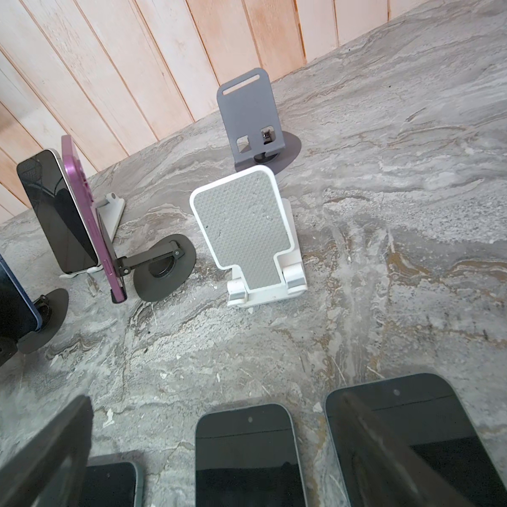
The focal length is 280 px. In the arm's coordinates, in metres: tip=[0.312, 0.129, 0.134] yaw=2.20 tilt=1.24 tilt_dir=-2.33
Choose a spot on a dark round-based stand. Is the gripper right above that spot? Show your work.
Dark round-based stand: at (161, 275)
Going straight down, the gripper lands at: (296, 458)
Offset right in the picture ≈ -0.120 m
Offset up in the picture ≈ 0.169 m
Picture right, in the arm's axes = (cos(yaw), sin(yaw)) = (cos(2.20), sin(2.20)) = (-0.589, 0.808)
Picture up, in the arm's axes = (-sin(yaw), cos(yaw)) = (-0.808, -0.589)
Move = offset right × picture right + offset up × picture up = -0.120 × (-0.589, 0.808) + 0.169 × (-0.808, -0.589) = (-0.066, -0.197) m
Goal = tip + move = (0.312, 0.129) + (-0.066, -0.197) = (0.246, -0.068) m
Distance to move = √((-0.066)² + (-0.197)²) = 0.208 m
Lined up (within 0.02 m)? 0.208 ≥ 0.02, so no
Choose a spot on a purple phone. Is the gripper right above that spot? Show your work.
Purple phone: at (73, 171)
Going straight down, the gripper lands at: (296, 458)
Offset right in the picture ≈ -0.095 m
Offset up in the picture ≈ 0.153 m
Picture right, in the arm's axes = (cos(yaw), sin(yaw)) = (cos(2.20), sin(2.20)) = (-0.589, 0.808)
Picture up, in the arm's axes = (-sin(yaw), cos(yaw)) = (-0.808, -0.589)
Move = offset right × picture right + offset up × picture up = -0.095 × (-0.589, 0.808) + 0.153 × (-0.808, -0.589) = (-0.068, -0.167) m
Goal = tip + move = (0.312, 0.129) + (-0.068, -0.167) = (0.244, -0.038) m
Distance to move = √((-0.068)² + (-0.167)²) = 0.180 m
Lined up (within 0.02 m)? 0.180 ≥ 0.02, so no
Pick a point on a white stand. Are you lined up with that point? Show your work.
White stand: at (110, 208)
Going straight down, the gripper lands at: (296, 458)
Offset right in the picture ≈ -0.225 m
Offset up in the picture ≈ 0.317 m
Picture right, in the arm's axes = (cos(yaw), sin(yaw)) = (cos(2.20), sin(2.20)) = (-0.589, 0.808)
Picture up, in the arm's axes = (-sin(yaw), cos(yaw)) = (-0.808, -0.589)
Move = offset right × picture right + offset up × picture up = -0.225 × (-0.589, 0.808) + 0.317 × (-0.808, -0.589) = (-0.124, -0.369) m
Goal = tip + move = (0.312, 0.129) + (-0.124, -0.369) = (0.188, -0.240) m
Distance to move = √((-0.124)² + (-0.369)²) = 0.389 m
Lined up (within 0.02 m)? 0.389 ≥ 0.02, so no
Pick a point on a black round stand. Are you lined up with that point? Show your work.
Black round stand: at (53, 303)
Going straight down, the gripper lands at: (296, 458)
Offset right in the picture ≈ -0.299 m
Offset up in the picture ≈ 0.184 m
Picture right, in the arm's axes = (cos(yaw), sin(yaw)) = (cos(2.20), sin(2.20)) = (-0.589, 0.808)
Picture up, in the arm's axes = (-sin(yaw), cos(yaw)) = (-0.808, -0.589)
Move = offset right × picture right + offset up × picture up = -0.299 × (-0.589, 0.808) + 0.184 × (-0.808, -0.589) = (0.027, -0.350) m
Goal = tip + move = (0.312, 0.129) + (0.027, -0.350) = (0.339, -0.221) m
Distance to move = √(0.027² + (-0.350)²) = 0.351 m
Lined up (within 0.02 m)? 0.351 ≥ 0.02, so no
